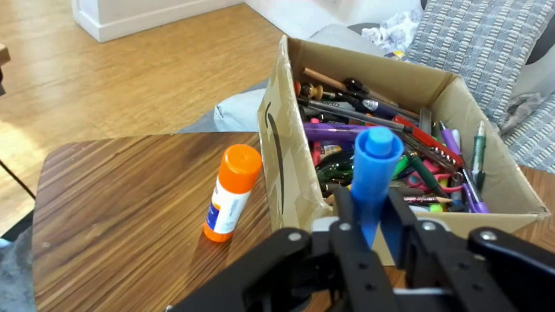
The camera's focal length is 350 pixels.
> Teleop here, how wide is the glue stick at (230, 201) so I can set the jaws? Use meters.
The glue stick at (230, 201): about 0.025 m.
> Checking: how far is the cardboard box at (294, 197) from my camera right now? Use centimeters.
Somewhere near 28.0 cm.
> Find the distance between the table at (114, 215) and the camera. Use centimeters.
That's 29.2 cm.
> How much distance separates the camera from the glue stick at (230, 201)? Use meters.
Looks like 0.258 m.
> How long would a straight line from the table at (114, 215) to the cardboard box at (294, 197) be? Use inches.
Just about 5.9 in.
